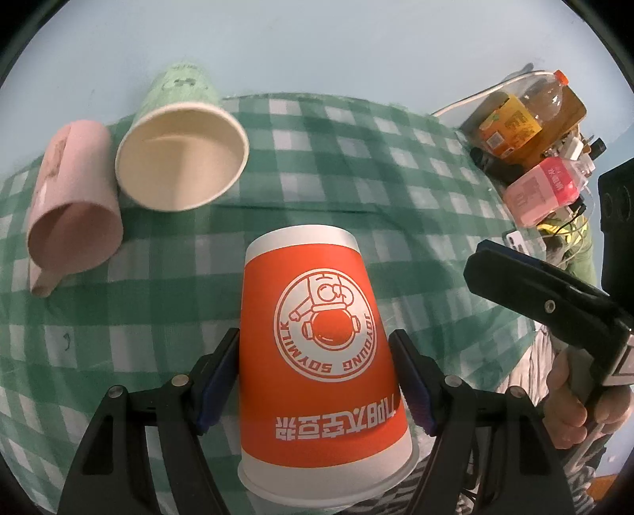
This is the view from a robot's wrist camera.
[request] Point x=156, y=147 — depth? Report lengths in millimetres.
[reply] 131
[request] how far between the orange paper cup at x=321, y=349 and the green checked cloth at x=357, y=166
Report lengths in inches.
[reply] 7.8
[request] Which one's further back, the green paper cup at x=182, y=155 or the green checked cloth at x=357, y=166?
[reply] green checked cloth
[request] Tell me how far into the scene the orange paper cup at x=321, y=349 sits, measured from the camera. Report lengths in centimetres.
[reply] 7.8
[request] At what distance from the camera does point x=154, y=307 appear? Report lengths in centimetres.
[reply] 13.1
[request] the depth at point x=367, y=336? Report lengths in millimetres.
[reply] 86
